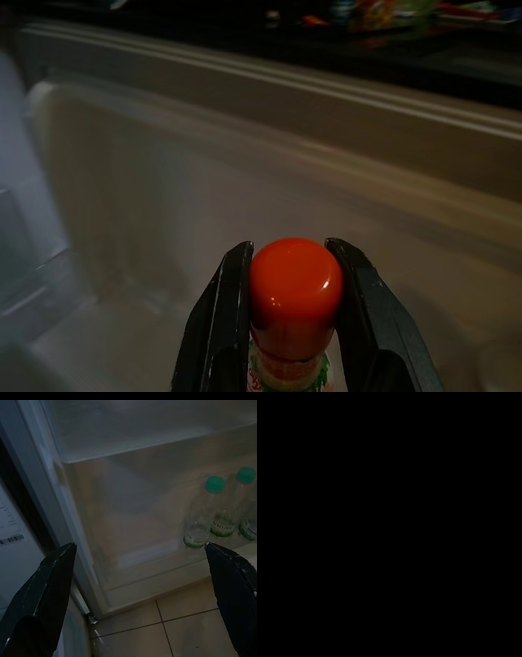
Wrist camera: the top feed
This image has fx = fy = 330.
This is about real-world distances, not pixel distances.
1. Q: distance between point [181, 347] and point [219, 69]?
6 in
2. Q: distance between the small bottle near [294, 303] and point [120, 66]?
8 in
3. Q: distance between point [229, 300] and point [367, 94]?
4 in
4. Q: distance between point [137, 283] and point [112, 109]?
7 in
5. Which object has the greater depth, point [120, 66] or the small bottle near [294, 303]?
point [120, 66]
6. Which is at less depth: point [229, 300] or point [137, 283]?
point [229, 300]
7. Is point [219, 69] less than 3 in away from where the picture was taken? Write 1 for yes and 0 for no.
0
